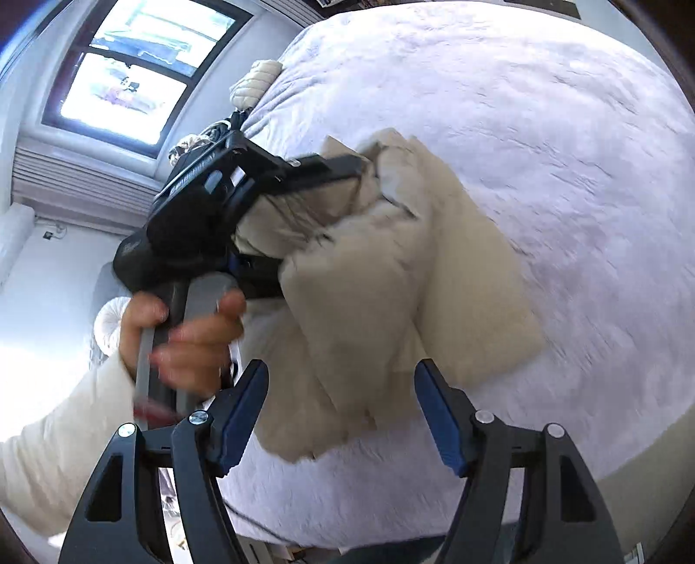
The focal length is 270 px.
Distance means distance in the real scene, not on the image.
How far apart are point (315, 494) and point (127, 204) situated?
7.246 feet

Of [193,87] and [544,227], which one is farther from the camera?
[193,87]

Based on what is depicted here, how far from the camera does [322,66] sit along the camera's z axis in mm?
581

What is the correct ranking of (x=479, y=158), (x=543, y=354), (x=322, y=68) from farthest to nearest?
(x=322, y=68), (x=479, y=158), (x=543, y=354)

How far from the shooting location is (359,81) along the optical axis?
1.439 ft

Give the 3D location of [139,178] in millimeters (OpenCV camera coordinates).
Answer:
(-1467, -844, 1404)

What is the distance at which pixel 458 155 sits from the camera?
267 millimetres

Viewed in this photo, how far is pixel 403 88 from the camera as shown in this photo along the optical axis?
13.79 inches

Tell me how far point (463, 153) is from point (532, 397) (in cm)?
27.1

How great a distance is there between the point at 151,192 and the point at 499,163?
6.951 ft

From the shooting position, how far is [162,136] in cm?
140.7

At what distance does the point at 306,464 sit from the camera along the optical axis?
0.294 metres

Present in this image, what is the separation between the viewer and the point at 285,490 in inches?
11.92

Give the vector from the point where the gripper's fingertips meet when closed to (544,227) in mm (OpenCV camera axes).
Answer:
(185, -98, 59)

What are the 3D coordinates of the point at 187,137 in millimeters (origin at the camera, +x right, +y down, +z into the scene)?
(-683, -700, 903)

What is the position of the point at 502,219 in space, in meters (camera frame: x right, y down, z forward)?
(0.157, -0.072, 0.219)

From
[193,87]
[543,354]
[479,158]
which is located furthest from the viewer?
[193,87]

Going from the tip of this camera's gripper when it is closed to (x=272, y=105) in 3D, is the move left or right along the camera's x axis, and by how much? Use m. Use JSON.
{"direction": "left", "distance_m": 0.239}

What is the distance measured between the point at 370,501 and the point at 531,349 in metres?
0.226

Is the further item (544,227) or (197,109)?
(197,109)

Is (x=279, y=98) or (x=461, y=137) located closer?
(x=461, y=137)

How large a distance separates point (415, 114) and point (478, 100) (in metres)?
0.101

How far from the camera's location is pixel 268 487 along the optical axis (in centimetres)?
32.9

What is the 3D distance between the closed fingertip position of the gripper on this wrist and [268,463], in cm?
32.8

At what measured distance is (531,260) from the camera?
0.636 feet

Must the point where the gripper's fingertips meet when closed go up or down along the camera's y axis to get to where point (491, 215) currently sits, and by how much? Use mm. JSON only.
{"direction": "up", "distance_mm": 115}
